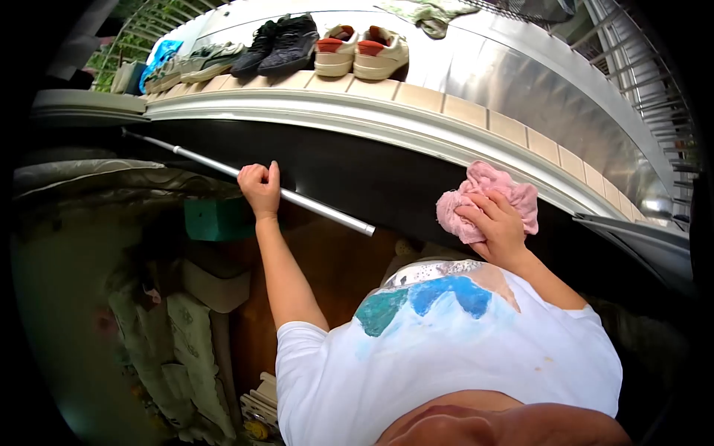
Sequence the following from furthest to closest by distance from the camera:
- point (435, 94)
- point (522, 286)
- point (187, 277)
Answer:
point (187, 277) > point (435, 94) > point (522, 286)

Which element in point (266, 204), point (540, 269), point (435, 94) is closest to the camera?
point (540, 269)

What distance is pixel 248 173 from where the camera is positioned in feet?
1.28

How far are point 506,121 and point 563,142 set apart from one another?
133.9 centimetres

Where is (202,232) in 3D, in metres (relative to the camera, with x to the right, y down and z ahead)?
(-0.748, 0.011, 0.898)

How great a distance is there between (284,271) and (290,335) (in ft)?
0.37

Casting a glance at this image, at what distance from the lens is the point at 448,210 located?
340 millimetres

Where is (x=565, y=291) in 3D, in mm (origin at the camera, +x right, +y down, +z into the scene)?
(363, 107, 271)

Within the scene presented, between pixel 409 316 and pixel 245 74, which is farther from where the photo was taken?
pixel 245 74

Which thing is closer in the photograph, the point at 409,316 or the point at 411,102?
the point at 409,316

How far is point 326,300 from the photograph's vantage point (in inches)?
53.48

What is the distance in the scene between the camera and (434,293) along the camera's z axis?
0.885ft

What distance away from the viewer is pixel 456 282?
27.7cm

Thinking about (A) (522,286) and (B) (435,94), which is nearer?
(A) (522,286)

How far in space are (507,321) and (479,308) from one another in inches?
1.45

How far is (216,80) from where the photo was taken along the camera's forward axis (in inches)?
19.98

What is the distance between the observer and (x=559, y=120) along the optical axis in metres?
0.90

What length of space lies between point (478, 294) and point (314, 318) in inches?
10.29

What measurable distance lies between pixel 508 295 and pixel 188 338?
6.816 ft

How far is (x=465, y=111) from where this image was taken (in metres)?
0.40

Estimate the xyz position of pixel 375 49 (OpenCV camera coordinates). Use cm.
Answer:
(3.3, -38.8, 37.7)

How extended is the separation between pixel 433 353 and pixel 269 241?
325 mm

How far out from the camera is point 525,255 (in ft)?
0.98
